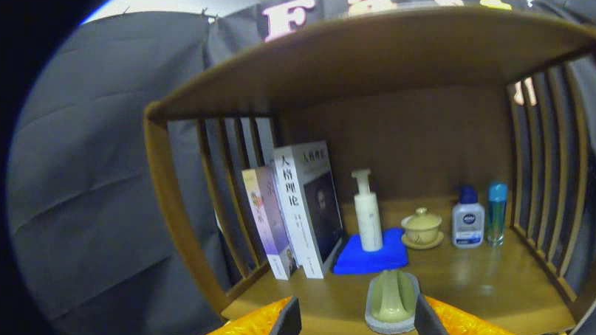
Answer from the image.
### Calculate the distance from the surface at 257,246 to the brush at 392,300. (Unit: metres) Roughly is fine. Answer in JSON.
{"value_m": 0.30}

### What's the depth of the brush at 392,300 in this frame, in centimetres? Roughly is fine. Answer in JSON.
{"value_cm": 22}

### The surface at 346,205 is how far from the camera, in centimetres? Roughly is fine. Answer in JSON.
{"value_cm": 54}

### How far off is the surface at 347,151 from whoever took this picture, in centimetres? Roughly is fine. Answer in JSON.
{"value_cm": 54}

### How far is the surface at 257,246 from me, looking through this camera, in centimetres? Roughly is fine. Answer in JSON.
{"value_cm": 46}

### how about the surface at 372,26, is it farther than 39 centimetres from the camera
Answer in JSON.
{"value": false}

